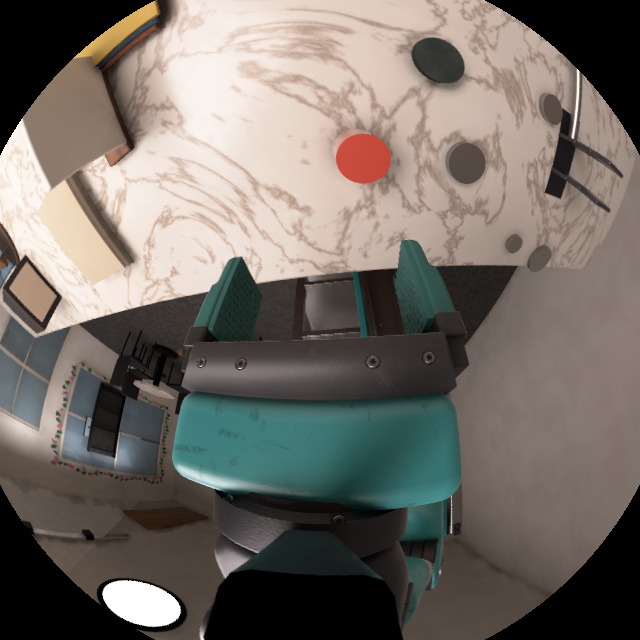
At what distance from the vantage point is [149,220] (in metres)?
0.38

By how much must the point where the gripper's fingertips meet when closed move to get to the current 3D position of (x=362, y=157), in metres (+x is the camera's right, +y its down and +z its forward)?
(0.058, -0.199, 0.114)

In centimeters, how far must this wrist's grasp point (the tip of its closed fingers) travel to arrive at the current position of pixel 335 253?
39.4

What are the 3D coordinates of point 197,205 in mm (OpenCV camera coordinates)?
(-264, -247, 371)

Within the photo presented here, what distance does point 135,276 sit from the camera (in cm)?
52.0

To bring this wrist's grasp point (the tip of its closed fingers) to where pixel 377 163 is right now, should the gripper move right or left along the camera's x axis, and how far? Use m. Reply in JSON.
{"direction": "right", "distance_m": 0.081}

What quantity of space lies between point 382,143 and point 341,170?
0.07m

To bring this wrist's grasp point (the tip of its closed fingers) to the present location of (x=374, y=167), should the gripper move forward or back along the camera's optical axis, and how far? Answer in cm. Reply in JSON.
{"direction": "forward", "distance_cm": 12.6}

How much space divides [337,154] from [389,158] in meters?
0.07

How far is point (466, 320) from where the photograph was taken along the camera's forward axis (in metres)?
2.31

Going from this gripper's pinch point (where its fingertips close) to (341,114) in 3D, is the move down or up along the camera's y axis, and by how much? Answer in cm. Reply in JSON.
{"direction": "up", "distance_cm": 30.7}

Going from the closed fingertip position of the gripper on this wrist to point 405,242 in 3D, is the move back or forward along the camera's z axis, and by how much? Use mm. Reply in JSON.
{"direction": "back", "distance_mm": 24}

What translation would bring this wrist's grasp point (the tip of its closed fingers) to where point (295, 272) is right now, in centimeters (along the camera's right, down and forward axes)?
(-6.5, -9.3, 42.2)

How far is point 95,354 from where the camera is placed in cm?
279.6

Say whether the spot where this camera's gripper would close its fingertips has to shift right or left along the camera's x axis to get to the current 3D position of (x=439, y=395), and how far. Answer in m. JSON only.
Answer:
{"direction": "right", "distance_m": 0.033}

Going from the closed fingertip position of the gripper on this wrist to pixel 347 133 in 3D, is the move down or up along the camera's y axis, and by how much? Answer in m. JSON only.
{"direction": "up", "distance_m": 0.258}

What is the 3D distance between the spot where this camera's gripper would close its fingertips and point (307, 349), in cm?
7.1

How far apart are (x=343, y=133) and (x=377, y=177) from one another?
102mm

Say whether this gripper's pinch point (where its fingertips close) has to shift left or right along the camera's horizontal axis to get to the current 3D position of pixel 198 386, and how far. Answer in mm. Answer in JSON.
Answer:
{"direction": "left", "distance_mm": 45}

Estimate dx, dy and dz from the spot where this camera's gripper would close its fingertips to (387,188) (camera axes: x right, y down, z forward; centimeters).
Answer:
(13.1, -22.7, 22.9)
